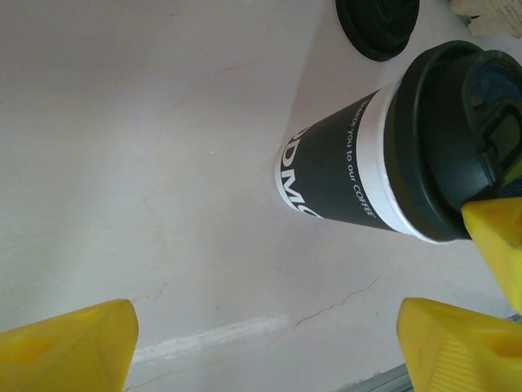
Check whether the black lid at pixel (378, 26) sits less than 19 cm away from the jaw tips.
A) Yes
B) No
B) No

